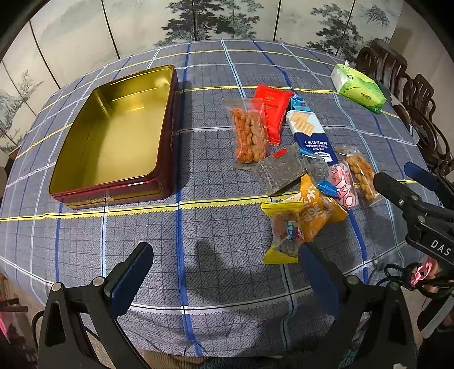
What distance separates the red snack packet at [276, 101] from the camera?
About 9.0 inches
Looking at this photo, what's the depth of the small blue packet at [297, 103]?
About 9.2 inches
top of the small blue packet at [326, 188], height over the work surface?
About 1.5 inches
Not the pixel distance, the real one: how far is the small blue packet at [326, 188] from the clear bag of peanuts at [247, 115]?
About 5.1 inches
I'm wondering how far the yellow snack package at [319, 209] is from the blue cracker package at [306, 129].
About 4.9 inches
